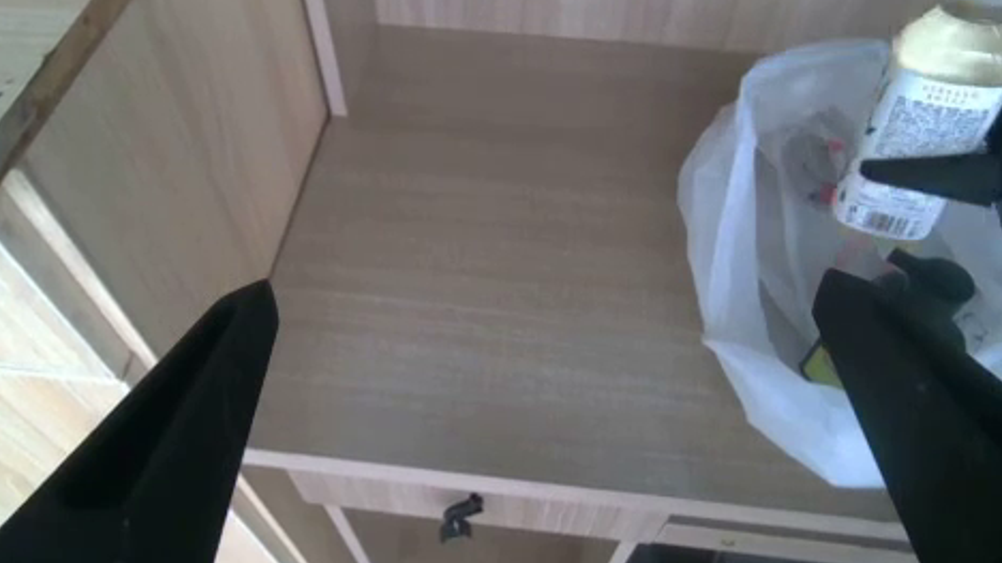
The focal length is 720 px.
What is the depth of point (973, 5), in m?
0.339
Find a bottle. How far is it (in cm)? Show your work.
Location: (960, 50)
Endpoints: (891, 61), (996, 114)
Span in the image = √((996 − 891)² + (114 − 61)²) = 118 px
Actual span ≈ 5.7 cm
Distance from the camera = focal length × actual span ÷ span in the image = 720 × 5.7 ÷ 118 = 34.8 cm
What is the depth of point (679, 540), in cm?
56.1
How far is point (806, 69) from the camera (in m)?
0.524
